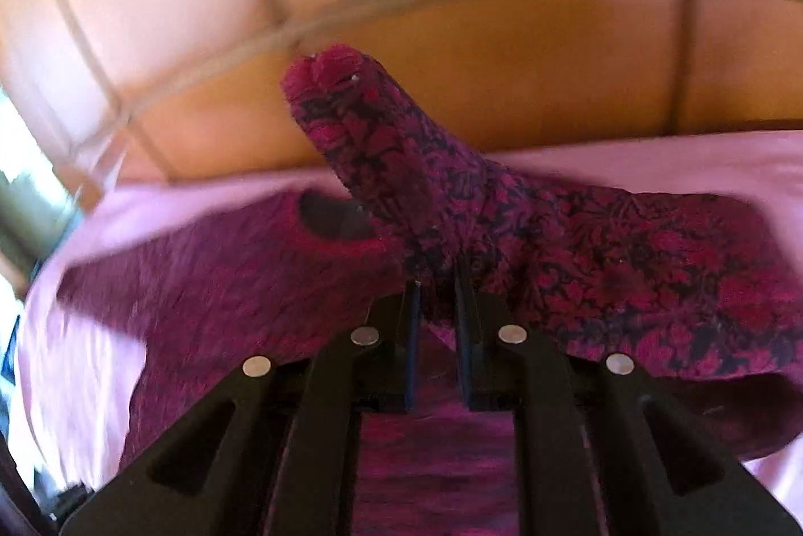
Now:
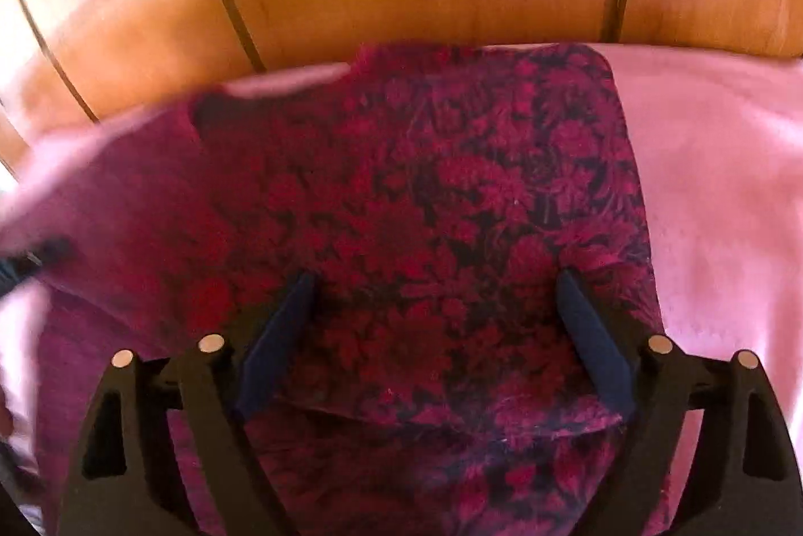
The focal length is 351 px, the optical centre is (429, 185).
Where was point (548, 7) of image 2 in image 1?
[614, 99]
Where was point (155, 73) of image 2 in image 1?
[239, 148]
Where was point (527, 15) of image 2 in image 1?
[595, 108]
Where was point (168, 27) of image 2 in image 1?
[252, 109]
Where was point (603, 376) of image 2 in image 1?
on the gripper
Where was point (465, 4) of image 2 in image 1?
[539, 100]
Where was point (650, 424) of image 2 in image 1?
on the gripper
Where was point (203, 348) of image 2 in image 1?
on the gripper
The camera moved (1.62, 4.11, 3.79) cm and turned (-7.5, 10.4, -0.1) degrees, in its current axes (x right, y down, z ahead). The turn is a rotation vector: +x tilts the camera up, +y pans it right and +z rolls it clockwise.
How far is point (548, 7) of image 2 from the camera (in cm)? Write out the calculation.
In image 1: (614, 99)
Lens distortion: too large to triangulate
Depth: about 29.5 cm
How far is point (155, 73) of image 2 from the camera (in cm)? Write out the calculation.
In image 1: (239, 148)
Lens distortion: too large to triangulate
Depth: about 34.2 cm
